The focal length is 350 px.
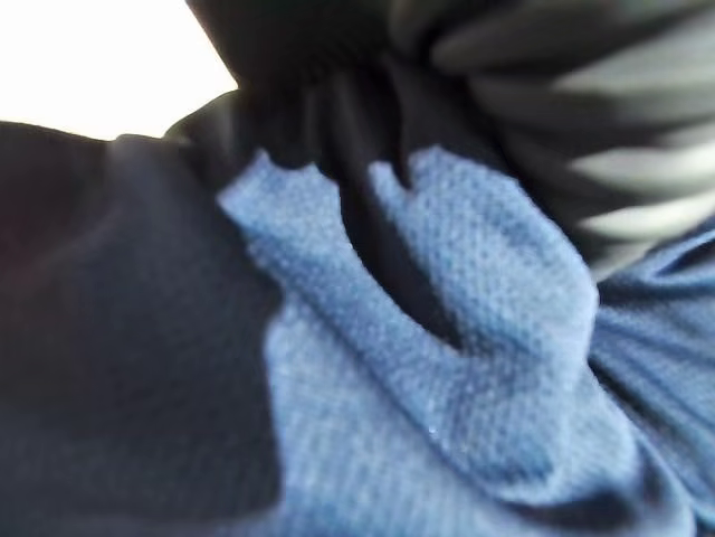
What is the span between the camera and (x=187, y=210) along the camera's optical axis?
68 mm

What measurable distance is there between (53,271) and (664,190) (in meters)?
0.115

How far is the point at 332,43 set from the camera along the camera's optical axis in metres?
0.067

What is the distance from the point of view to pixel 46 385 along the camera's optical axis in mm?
68

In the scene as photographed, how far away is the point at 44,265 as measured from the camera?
7.1 centimetres

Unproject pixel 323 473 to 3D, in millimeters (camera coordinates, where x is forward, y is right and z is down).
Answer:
(61, -7, 32)

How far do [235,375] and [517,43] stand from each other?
6.7 centimetres

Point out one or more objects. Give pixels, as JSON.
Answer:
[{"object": "blue cloth", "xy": [447, 369]}]

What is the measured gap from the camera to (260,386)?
60mm

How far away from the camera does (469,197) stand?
0.062 meters

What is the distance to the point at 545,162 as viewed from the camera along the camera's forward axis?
0.062m

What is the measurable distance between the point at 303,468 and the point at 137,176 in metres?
0.064

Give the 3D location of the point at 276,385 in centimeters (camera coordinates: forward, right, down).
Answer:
(6.1, -1.5, 1.7)

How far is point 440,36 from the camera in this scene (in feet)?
0.186

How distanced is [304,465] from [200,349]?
0.087ft
